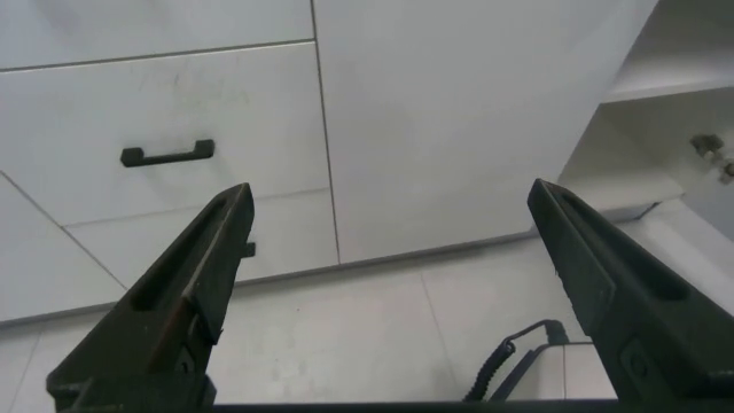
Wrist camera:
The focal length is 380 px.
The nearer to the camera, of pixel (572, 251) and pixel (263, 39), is pixel (572, 251).
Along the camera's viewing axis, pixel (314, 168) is five hundred nineteen millimetres out.
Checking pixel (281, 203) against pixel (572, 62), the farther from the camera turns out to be pixel (281, 203).
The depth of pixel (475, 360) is seven hundred six millimetres.
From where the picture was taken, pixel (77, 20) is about three hundred thirty-three millimetres away.
